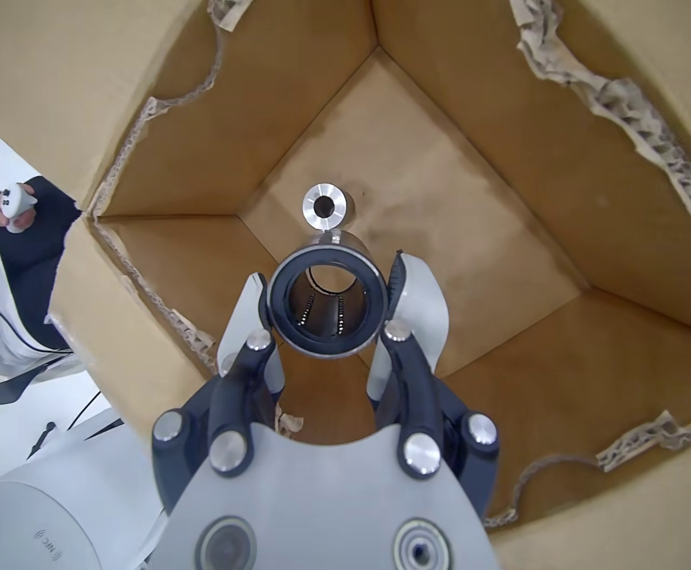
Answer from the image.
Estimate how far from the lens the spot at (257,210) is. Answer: ~11.3 inches
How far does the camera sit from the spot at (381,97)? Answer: ~9.0 inches
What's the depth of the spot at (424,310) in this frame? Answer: ~3.5 inches
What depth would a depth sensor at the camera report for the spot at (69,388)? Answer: ~29.5 inches
